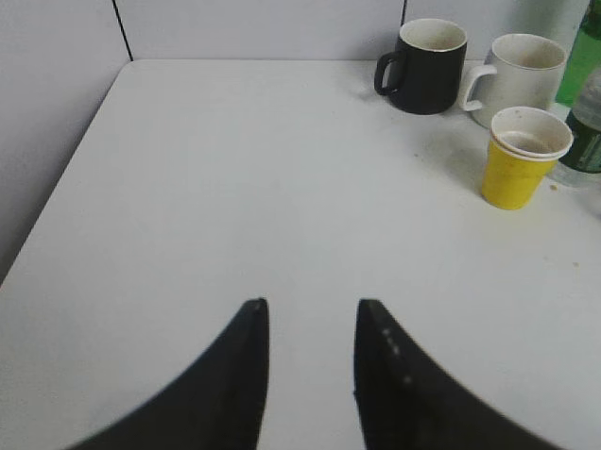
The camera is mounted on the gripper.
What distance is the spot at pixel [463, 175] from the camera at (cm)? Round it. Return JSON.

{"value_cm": 51}

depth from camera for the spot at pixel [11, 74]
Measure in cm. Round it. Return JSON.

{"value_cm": 48}

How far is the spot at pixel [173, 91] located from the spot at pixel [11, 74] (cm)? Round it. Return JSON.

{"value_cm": 19}

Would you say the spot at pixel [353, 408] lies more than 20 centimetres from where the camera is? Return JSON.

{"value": true}

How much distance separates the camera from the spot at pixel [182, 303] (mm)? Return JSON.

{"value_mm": 406}

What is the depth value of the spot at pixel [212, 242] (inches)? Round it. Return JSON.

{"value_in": 18}

